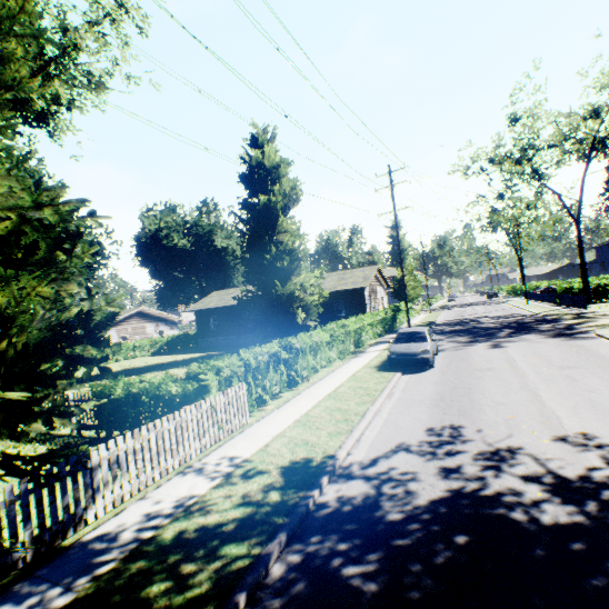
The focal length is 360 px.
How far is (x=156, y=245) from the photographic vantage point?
53829 mm

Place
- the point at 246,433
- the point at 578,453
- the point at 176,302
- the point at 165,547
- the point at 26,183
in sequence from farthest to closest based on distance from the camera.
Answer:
the point at 176,302 → the point at 246,433 → the point at 578,453 → the point at 165,547 → the point at 26,183

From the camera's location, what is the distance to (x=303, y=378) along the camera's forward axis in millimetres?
16956

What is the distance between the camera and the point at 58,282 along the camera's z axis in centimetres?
639

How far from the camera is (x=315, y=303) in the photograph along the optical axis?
99.2 feet

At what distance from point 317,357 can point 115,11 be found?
17596 mm

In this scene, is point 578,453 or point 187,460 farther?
point 187,460

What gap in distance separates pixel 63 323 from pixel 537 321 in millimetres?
32075

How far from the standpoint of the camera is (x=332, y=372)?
17022 mm

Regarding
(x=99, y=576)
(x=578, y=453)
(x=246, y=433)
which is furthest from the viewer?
(x=246, y=433)

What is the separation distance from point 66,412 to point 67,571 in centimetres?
241

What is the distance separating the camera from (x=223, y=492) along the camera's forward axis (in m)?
6.60

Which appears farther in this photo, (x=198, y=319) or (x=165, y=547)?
(x=198, y=319)

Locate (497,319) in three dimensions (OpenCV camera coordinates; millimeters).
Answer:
(17751, 1414, 34202)

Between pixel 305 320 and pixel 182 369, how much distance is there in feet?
36.4

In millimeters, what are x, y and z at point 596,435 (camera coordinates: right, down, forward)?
(6020, 2718, 7776)

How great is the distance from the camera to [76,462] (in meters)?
5.89

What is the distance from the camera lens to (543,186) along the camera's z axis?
4049 centimetres

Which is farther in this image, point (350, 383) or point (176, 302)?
point (176, 302)

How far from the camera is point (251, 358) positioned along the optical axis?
11931 mm

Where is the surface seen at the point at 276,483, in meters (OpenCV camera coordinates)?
(-0.57, 3.42, 6.76)

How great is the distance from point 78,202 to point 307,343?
1286 centimetres

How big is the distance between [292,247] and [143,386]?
23029 mm
